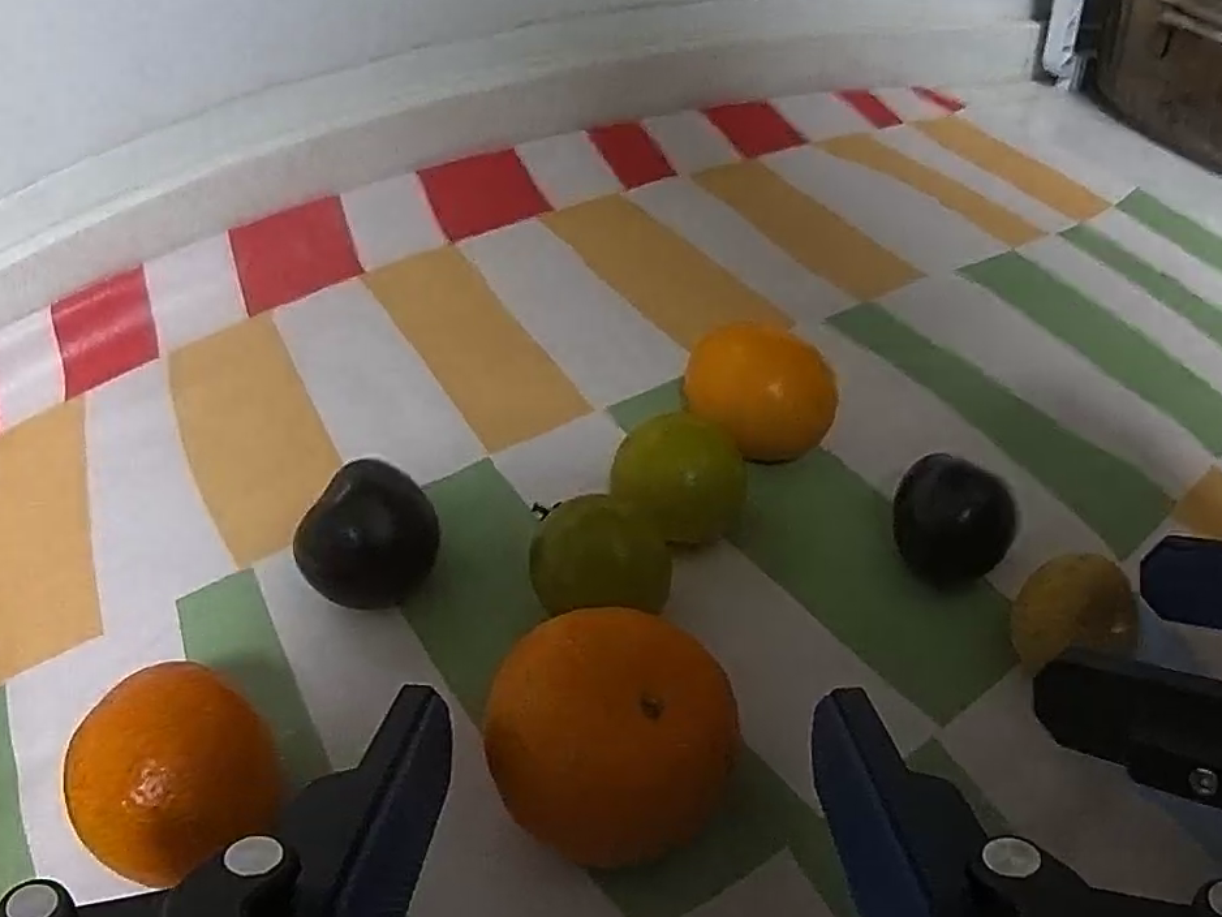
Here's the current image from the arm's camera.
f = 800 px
- If the photo were read like a map with north at the top, which of the tangerine at (x=758, y=382) or the big orange at (x=614, y=722) would be further north?
- the tangerine
- Towing the big orange at (x=614, y=722) and the tangerine at (x=758, y=382) away from the lens together, is the big orange at (x=614, y=722) the trailing one?
- yes
- Discarding the one that sits higher in the picture, which of the big orange at (x=614, y=722) or the tangerine at (x=758, y=382) is kept?
- the big orange
- If the arm drove the camera straight at either of the tangerine at (x=758, y=382) or the big orange at (x=614, y=722) at the same speed, which would leave more time to stop before impact?
- the tangerine
